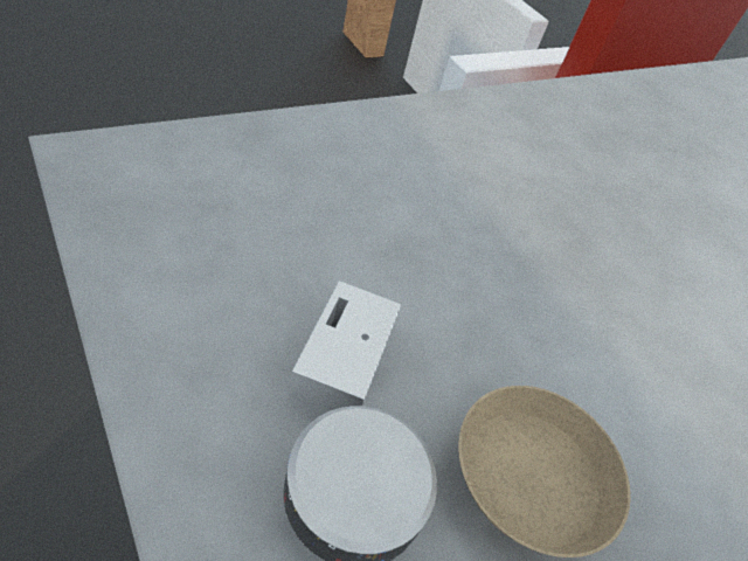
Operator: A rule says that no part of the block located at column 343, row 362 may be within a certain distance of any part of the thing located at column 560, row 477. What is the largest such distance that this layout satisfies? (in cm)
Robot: 6
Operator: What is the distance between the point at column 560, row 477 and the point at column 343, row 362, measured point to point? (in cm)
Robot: 16
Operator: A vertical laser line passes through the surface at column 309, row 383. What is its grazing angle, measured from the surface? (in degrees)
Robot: 1
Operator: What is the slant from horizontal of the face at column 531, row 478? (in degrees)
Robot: 0
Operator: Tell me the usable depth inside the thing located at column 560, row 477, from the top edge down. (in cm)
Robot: 2
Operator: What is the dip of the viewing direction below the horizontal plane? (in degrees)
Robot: 47
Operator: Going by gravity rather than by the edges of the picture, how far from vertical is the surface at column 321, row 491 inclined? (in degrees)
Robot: 90
